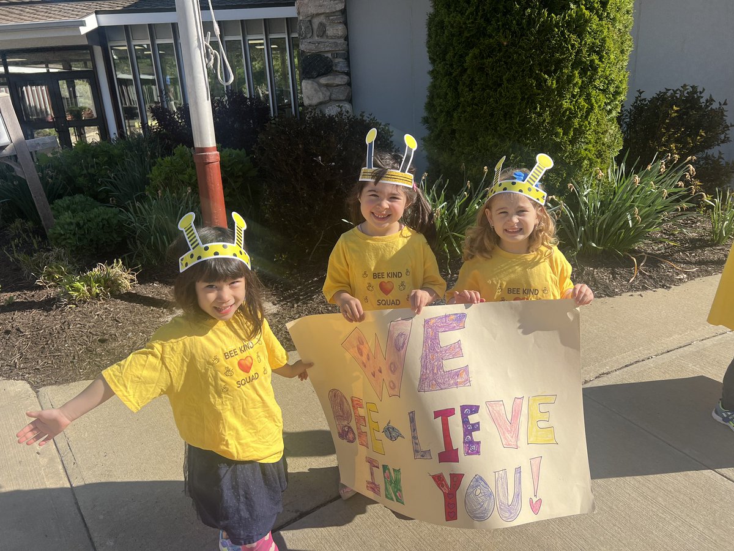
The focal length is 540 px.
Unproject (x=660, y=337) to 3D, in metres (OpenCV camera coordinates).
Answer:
(1.96, 0.41, 3.60)

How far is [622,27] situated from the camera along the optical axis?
15.9 ft

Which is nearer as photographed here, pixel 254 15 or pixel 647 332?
pixel 647 332

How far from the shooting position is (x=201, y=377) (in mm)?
1761

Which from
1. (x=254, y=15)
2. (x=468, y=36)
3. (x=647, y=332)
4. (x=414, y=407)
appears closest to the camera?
(x=414, y=407)

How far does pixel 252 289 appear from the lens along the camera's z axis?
1.91 m

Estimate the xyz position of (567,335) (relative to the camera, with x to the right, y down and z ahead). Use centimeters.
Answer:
(74, 22, 199)

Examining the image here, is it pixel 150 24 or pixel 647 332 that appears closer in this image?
pixel 647 332

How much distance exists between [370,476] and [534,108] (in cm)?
369

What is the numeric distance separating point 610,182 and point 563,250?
2.54 ft

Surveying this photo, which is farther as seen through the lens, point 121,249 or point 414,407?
point 121,249

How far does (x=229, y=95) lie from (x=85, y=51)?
5.94 meters

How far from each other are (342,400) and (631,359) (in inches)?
82.8

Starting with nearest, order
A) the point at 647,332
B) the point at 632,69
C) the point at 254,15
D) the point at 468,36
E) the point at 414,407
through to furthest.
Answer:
1. the point at 414,407
2. the point at 647,332
3. the point at 468,36
4. the point at 632,69
5. the point at 254,15

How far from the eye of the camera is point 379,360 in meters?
2.00

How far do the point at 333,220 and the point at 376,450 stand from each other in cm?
287

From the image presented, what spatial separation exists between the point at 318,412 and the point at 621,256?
317 cm

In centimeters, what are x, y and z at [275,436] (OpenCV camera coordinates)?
(-33, 57, 192)

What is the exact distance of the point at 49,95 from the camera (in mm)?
11914

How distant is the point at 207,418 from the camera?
5.84ft

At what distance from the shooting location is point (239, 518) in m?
1.84

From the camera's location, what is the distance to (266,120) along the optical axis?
752 centimetres

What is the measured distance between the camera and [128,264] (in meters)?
4.86
